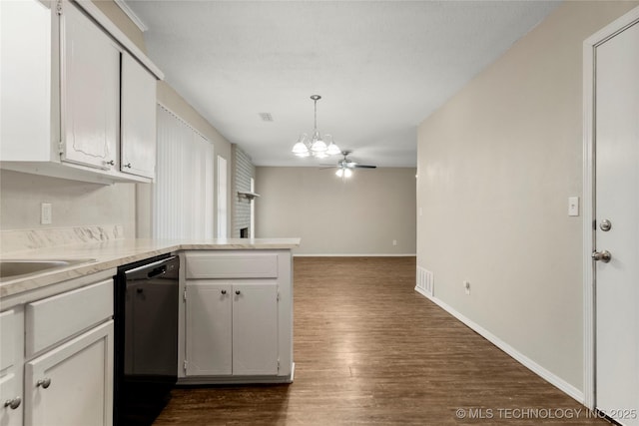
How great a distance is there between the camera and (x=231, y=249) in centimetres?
209

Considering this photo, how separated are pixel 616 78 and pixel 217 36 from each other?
261cm

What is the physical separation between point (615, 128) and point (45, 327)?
272 centimetres

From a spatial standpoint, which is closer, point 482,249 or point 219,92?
point 482,249

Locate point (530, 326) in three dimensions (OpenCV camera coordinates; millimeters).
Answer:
(1550, 836, 2406)

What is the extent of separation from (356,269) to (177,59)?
17.3 ft

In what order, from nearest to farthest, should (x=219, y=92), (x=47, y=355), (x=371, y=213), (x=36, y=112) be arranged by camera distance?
(x=47, y=355)
(x=36, y=112)
(x=219, y=92)
(x=371, y=213)

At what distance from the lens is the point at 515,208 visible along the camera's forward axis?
8.59 feet

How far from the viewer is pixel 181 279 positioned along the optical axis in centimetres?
207

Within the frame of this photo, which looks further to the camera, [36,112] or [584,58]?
[584,58]

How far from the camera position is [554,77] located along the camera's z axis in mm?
2207

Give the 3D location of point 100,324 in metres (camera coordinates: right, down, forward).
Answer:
(-0.90, 0.46, 1.34)

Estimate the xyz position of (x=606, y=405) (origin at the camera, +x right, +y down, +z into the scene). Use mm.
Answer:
(1582, 1062, 1807)

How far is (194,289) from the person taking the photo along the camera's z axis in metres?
2.08

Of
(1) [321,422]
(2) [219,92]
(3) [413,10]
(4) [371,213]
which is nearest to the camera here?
(1) [321,422]

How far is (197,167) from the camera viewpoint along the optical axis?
4.46m

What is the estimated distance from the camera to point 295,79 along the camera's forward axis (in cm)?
332

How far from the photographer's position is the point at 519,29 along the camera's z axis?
245cm

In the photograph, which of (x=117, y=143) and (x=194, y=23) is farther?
(x=194, y=23)

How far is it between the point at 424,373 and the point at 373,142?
4670mm

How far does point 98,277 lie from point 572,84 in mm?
2800

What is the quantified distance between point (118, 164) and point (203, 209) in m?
2.78

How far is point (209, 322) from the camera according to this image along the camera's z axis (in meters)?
2.09
